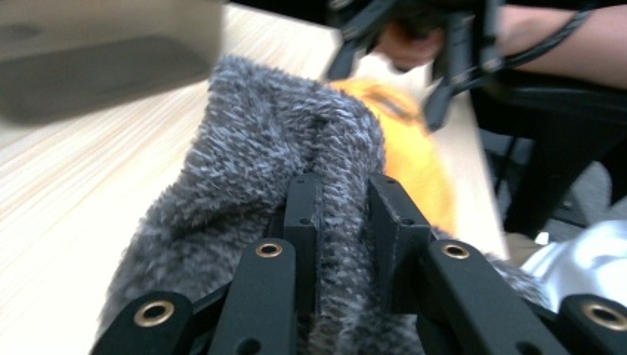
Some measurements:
The distance between the camera and pixel <90, 265> comes out to eighteen centimetres.
Looking through the camera, pixel <76, 246> is about nineteen centimetres away.
Pixel <76, 246> and pixel <90, 265> sit about two centimetres from each other.
Measured in 3D, the distance from pixel <524, 49> to pixel <169, 182> is thirty-six centimetres.
The distance from the camera to pixel <43, 182> is twenty-one centimetres.
The segment joining pixel <17, 321> and pixel <43, 182> has a length of ten centimetres.
The estimated depth of pixel <169, 182> from the camera is twenty-three centimetres.
